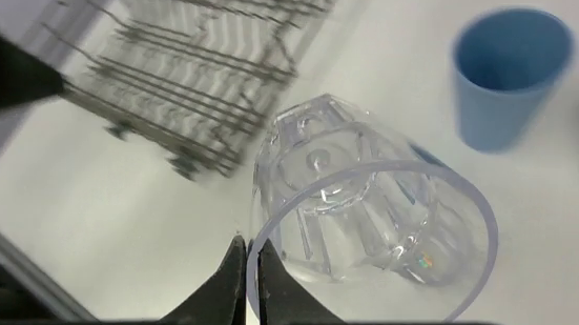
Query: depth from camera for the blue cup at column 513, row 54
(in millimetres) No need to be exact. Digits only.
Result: 371
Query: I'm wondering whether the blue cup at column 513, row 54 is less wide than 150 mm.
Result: yep
